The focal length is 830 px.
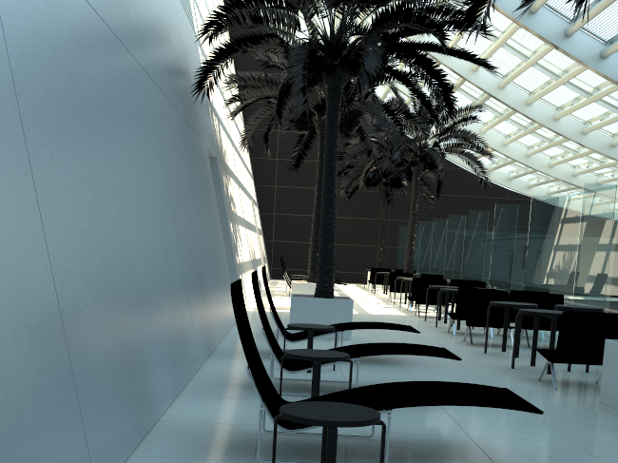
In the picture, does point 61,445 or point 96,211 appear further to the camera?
point 96,211

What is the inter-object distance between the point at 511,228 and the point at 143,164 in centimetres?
1257

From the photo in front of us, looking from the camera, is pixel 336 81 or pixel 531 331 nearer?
pixel 336 81

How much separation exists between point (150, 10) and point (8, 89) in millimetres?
6862

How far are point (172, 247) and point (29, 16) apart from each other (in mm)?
4155

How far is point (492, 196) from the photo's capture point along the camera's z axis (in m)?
38.6

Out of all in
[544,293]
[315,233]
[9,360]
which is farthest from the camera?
[315,233]

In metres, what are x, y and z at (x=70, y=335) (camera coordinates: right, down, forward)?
(-1.29, 0.56, 4.41)

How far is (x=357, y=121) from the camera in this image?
19.3 m

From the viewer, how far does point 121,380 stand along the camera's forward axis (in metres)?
5.35

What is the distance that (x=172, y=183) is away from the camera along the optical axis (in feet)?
32.2

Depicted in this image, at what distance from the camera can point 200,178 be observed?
43.4 ft

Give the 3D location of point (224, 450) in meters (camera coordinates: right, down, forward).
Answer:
(-0.57, 1.48, 5.49)

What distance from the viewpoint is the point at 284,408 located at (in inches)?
176

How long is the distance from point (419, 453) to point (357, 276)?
1288 inches

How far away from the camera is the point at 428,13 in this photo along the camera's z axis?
13.3 m

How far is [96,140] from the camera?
6055 millimetres

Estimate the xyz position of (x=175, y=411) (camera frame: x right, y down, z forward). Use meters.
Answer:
(-1.11, 1.48, 6.72)

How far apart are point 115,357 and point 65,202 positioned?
1.10 m

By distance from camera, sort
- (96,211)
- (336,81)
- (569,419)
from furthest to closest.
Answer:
(336,81)
(569,419)
(96,211)

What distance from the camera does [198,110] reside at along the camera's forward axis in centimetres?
1512

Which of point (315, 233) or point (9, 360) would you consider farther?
point (315, 233)

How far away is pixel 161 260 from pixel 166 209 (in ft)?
3.76
